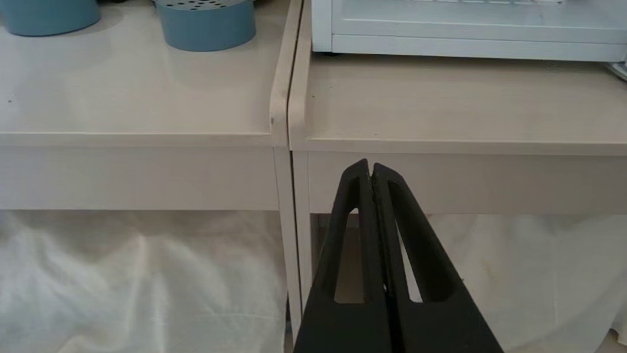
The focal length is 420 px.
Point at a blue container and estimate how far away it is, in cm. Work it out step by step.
Pixel: (203, 7)
Edge pixels: (161, 20), (254, 11)
Size in pixels = √((254 - 161)² + (20 - 11)²) = 93 px
Real size ≈ 11.0 cm
Distance from the camera = focal length × real size / size in pixels = 420 × 11.0 / 93 = 49.7 cm
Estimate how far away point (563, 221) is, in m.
0.602
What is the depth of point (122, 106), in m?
0.406
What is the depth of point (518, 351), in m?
0.705
